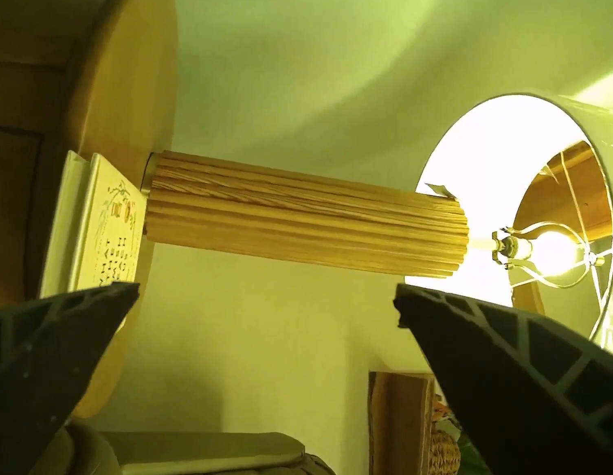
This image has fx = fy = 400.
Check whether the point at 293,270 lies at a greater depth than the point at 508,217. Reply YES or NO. YES
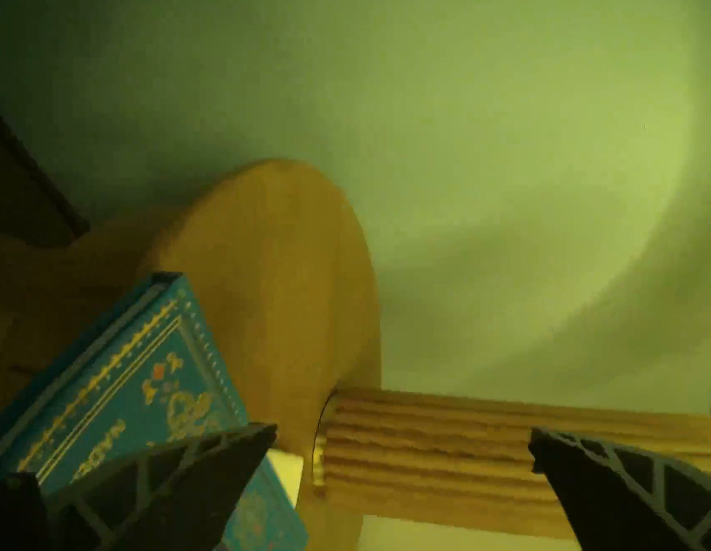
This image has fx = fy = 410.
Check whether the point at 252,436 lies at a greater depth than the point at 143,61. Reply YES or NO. NO
